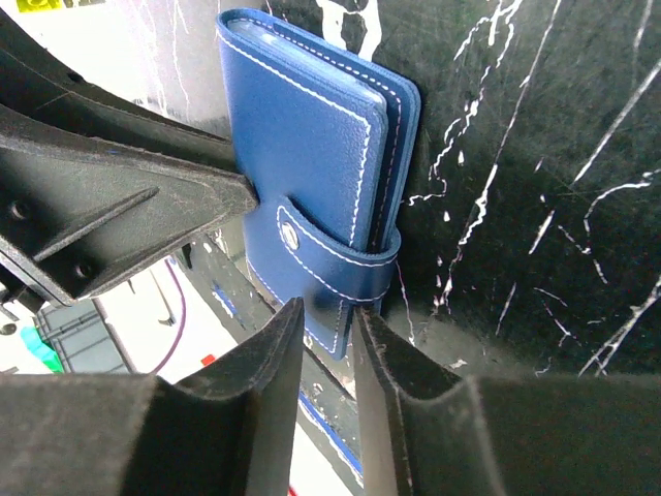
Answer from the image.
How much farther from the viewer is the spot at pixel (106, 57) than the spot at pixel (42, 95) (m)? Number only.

0.149

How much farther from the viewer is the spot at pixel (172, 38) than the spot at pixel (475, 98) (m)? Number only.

0.106

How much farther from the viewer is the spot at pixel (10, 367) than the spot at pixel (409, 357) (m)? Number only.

2.258

